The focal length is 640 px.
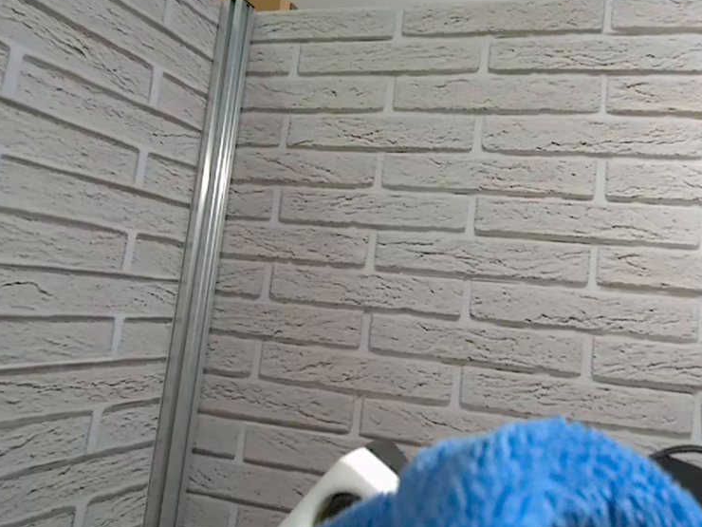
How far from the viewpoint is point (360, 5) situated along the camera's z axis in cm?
89.3

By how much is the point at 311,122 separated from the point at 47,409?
41.3 cm

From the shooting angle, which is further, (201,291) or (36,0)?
(201,291)

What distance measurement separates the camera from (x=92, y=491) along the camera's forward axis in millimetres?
822

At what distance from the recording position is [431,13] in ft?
2.645

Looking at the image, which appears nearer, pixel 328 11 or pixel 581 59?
pixel 581 59

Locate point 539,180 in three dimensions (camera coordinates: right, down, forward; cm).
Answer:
(22.7, -9.2, 72.9)

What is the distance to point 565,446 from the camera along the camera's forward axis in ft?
0.270

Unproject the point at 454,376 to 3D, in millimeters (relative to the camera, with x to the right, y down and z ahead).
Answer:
(128, 121, 766)

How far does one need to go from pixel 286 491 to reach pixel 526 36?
602mm

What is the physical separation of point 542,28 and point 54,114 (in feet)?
1.802

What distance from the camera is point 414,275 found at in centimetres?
79.5

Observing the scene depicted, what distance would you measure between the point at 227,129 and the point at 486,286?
40.9 centimetres

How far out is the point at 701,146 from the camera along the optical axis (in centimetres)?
64.5

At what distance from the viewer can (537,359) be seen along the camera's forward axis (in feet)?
2.365

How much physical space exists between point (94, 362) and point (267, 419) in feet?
0.683

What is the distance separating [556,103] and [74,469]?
654 millimetres

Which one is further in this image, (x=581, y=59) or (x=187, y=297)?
(x=187, y=297)

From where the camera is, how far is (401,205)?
2.646 feet

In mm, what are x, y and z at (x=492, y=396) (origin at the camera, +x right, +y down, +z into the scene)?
(168, 140, 744)

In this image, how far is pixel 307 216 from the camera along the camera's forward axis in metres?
0.863
